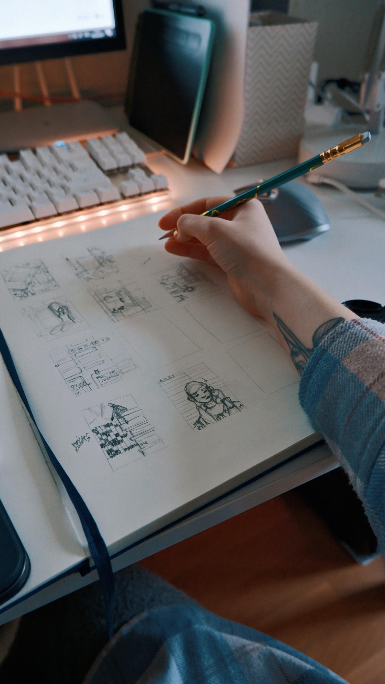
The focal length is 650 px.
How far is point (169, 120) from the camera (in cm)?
111.7
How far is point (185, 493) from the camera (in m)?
0.63
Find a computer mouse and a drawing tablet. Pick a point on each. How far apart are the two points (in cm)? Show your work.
Computer mouse: pixel (295, 212), depth ≈ 93.3 cm
Drawing tablet: pixel (169, 78), depth ≈ 110.2 cm
Difference across the image ≈ 32.4 cm
Depth difference = 110.2 − 93.3 = 16.9 cm
Total distance = √(difference across the image² + depth difference²) = √(32.4² + 16.9²) = 36.5 cm
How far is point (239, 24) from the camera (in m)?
0.99
